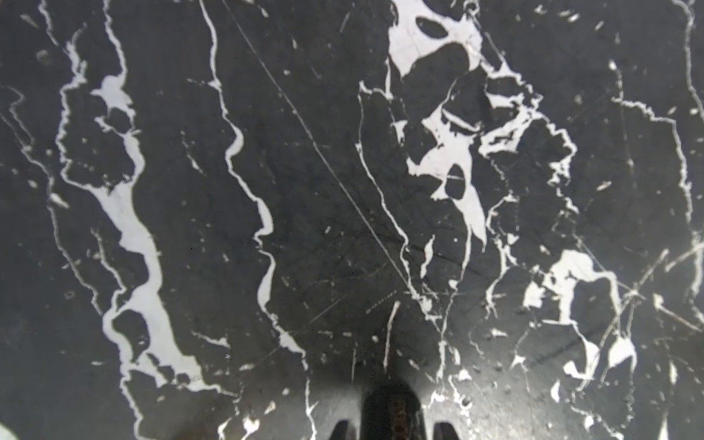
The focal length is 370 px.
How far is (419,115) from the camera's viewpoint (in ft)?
0.359

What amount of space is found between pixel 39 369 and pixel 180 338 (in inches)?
1.68

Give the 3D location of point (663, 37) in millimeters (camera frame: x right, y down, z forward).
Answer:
(93, -51, 102)

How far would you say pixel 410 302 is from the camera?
112mm

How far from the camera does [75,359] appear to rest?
122 millimetres

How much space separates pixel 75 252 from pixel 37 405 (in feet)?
0.151

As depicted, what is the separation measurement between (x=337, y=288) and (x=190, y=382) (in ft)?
0.171

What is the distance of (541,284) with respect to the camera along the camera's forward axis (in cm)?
10.9

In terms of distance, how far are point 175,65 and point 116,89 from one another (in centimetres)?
1.8

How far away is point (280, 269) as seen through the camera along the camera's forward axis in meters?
0.115

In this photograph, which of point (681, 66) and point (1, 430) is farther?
point (1, 430)

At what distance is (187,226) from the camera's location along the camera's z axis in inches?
4.60

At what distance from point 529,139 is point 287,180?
0.073 metres

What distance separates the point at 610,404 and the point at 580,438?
0.046 ft

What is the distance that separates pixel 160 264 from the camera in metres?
0.118

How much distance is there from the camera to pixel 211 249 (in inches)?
4.59

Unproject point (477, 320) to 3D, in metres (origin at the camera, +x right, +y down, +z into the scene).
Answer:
(0.039, 0.029, 0.111)

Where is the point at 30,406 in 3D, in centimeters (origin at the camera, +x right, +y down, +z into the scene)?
(-9.6, 5.3, 12.4)

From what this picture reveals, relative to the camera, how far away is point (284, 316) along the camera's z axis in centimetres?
11.6
